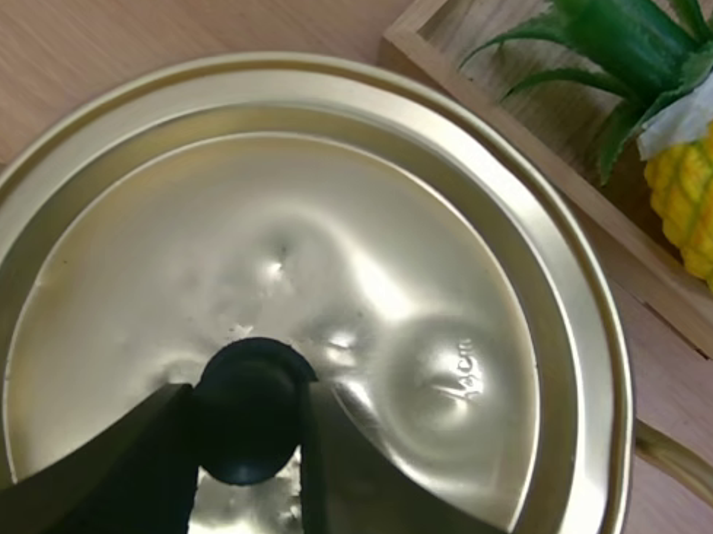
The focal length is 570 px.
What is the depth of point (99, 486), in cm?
7.8
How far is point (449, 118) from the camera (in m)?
0.138
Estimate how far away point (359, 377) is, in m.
0.134
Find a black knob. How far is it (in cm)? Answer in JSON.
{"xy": [251, 406], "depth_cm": 12.0}
